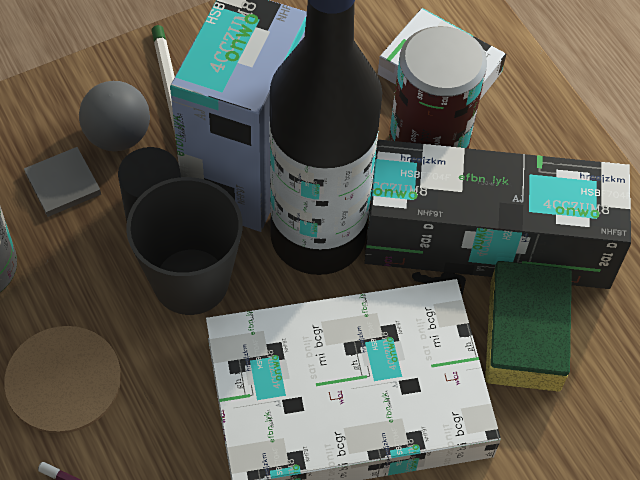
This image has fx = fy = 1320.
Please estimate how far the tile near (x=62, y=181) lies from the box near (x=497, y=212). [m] 0.348 m
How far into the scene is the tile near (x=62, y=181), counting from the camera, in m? 1.057 m
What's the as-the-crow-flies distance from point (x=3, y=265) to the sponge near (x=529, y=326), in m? 0.395 m
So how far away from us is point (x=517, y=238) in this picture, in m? 0.979 m
